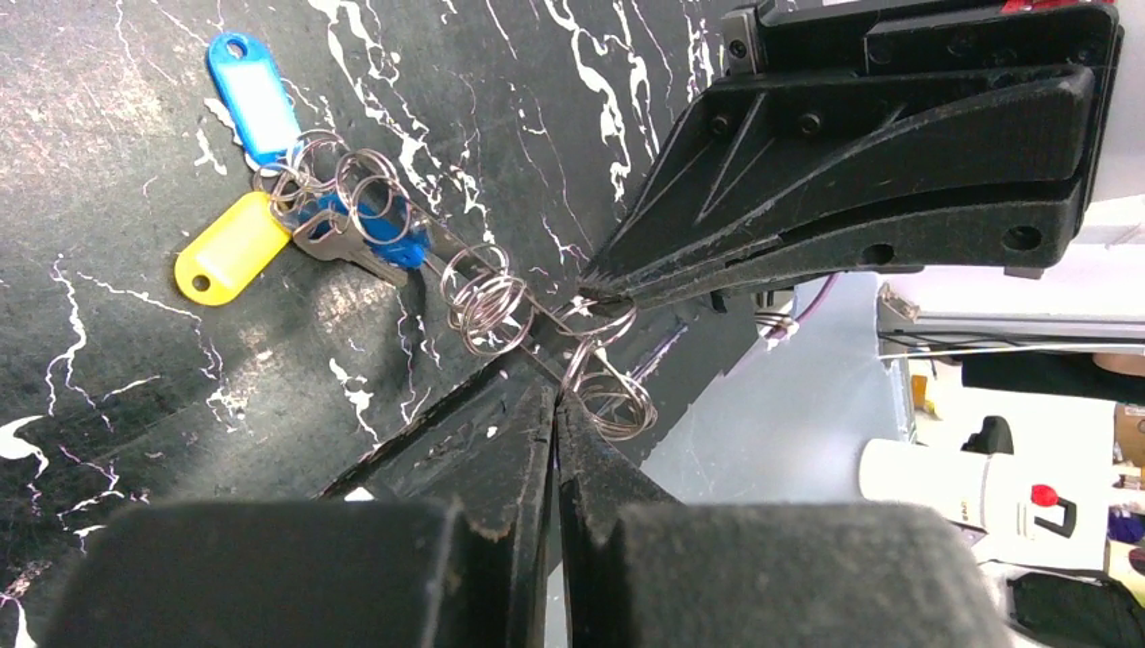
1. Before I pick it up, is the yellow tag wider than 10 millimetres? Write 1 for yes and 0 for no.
1
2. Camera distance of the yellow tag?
201 millimetres, roughly.
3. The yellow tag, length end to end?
My estimate is 40 millimetres.
